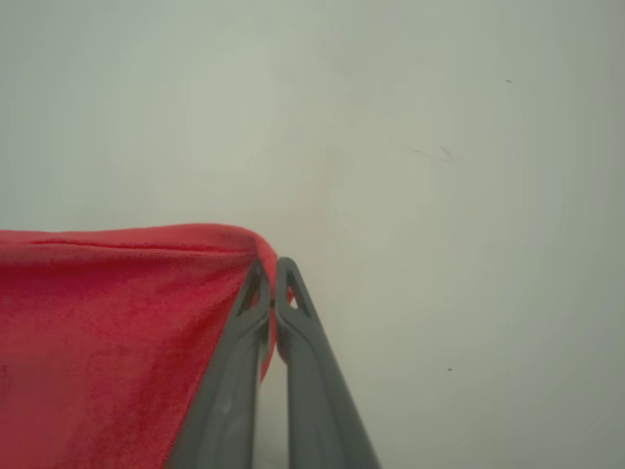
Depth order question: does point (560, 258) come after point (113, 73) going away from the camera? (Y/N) N
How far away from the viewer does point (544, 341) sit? 47.4 cm
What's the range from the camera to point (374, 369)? 51.7 cm
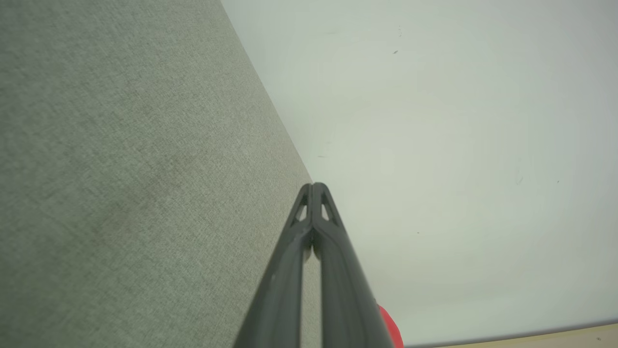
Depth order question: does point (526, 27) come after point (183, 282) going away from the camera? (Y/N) Y
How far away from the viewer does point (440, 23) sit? 46.1 cm
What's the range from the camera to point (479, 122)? 55.6 cm
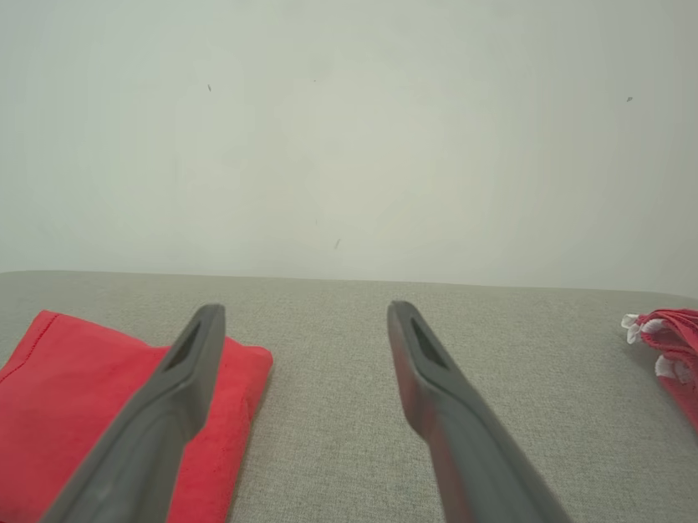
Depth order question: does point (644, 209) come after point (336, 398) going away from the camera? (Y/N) Y
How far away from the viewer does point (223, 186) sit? 67.5 cm
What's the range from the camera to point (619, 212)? 59.0 cm
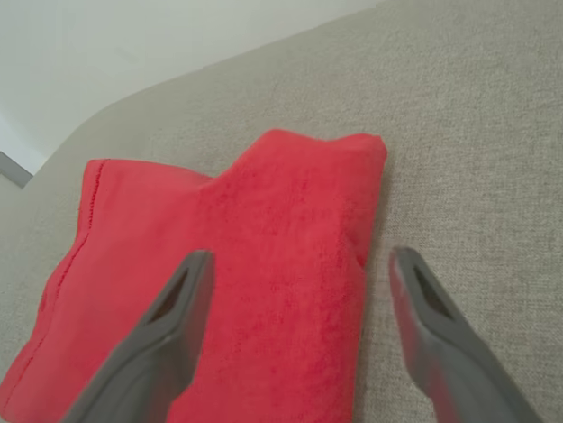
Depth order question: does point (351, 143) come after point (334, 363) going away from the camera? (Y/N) Y
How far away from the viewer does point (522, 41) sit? 23.1 cm
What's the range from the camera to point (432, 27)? 29.7 cm
